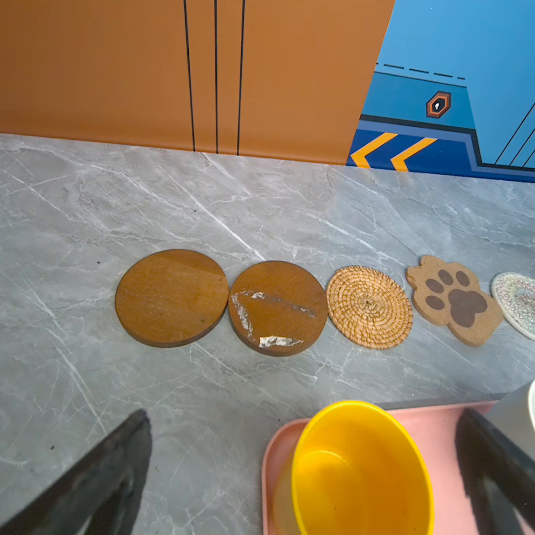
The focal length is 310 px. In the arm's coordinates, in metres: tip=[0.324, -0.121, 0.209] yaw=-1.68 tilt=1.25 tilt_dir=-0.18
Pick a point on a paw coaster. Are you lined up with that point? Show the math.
Paw coaster: at (451, 302)
Where the gripper would land if it went straight down: (245, 521)
Error right in the image: about 0.234 m
Error up in the image: about 0.202 m
Image right, in the arm's axes = (cos(yaw), sin(yaw)) = (cos(-1.68), sin(-1.68)) = (-0.109, -0.994)
Image up, in the arm's axes = (-sin(yaw), cos(yaw)) = (0.994, -0.109)
Move = error right * image right + error up * image up = 0.234 * (-0.109, -0.994) + 0.202 * (0.994, -0.109) = (0.175, -0.255) m
Goal = tip + move = (0.324, -0.121) + (0.175, -0.255) = (0.499, -0.376) m
Distance to move = sqrt(0.175^2 + (-0.255)^2) = 0.309 m
Lined up (within 0.02 m)? 0.309 >= 0.02, so no
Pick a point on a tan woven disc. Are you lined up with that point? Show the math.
Tan woven disc: at (370, 310)
Where the gripper would land if it went straight down: (245, 521)
Error right in the image: about 0.123 m
Error up in the image: about 0.180 m
Image right, in the arm's axes = (cos(yaw), sin(yaw)) = (cos(-1.68), sin(-1.68)) = (-0.109, -0.994)
Image up, in the arm's axes = (-sin(yaw), cos(yaw)) = (0.994, -0.109)
Move = error right * image right + error up * image up = 0.123 * (-0.109, -0.994) + 0.180 * (0.994, -0.109) = (0.166, -0.142) m
Goal = tip + move = (0.324, -0.121) + (0.166, -0.142) = (0.490, -0.263) m
Distance to move = sqrt(0.166^2 + (-0.142)^2) = 0.218 m
Lined up (within 0.02 m)? 0.218 >= 0.02, so no
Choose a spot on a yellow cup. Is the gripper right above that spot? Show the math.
Yellow cup: at (354, 485)
Where the gripper would land if it went straight down: (245, 521)
Error right in the image: about 0.082 m
Error up in the image: about 0.020 m
Image right, in the arm's axes = (cos(yaw), sin(yaw)) = (cos(-1.68), sin(-1.68)) = (-0.109, -0.994)
Image up, in the arm's axes = (-sin(yaw), cos(yaw)) = (0.994, -0.109)
Move = error right * image right + error up * image up = 0.082 * (-0.109, -0.994) + 0.020 * (0.994, -0.109) = (0.011, -0.084) m
Goal = tip + move = (0.324, -0.121) + (0.011, -0.084) = (0.335, -0.205) m
Distance to move = sqrt(0.011^2 + (-0.084)^2) = 0.085 m
Lined up (within 0.02 m)? 0.085 >= 0.02, so no
